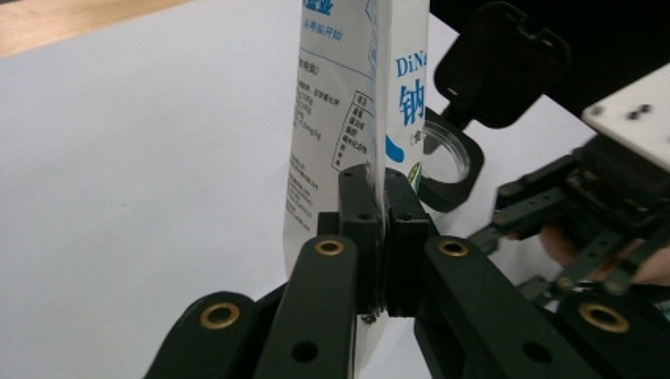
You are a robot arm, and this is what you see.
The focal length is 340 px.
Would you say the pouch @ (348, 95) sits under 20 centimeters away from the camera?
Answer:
Yes.
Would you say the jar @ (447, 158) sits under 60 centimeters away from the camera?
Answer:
Yes.
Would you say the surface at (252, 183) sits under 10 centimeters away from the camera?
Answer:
No.
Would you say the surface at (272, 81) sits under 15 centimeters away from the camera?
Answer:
No.
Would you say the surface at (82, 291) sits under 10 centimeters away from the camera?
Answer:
No.
